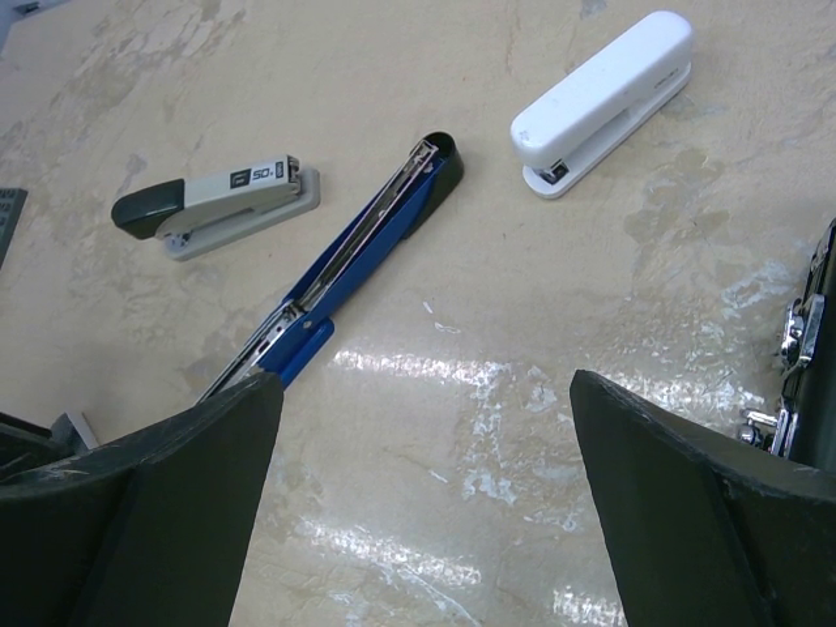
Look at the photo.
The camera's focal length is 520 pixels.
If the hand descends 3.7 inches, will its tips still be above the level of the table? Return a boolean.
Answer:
true
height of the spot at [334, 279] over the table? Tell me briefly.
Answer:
Relative to the table, the height of the spot at [334, 279] is 1.0 inches.
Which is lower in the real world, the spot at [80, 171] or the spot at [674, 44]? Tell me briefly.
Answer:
Of the spot at [80, 171] and the spot at [674, 44], the spot at [80, 171] is lower.
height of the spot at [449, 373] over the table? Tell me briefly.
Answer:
The spot at [449, 373] is 0.0 inches above the table.
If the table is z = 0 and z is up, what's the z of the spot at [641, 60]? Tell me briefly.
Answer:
Relative to the table, the height of the spot at [641, 60] is 1.6 inches.
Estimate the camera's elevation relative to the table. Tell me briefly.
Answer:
The lens's height over the table is 10.8 inches.
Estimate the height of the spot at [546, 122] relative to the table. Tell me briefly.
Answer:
Relative to the table, the height of the spot at [546, 122] is 2.0 inches.
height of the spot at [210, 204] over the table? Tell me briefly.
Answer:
Measured up from the table, the spot at [210, 204] is at 1.7 inches.
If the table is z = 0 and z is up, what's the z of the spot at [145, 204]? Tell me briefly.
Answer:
The spot at [145, 204] is 2.3 inches above the table.
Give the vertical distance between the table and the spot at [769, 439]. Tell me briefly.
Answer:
Measured up from the table, the spot at [769, 439] is at 1.6 inches.
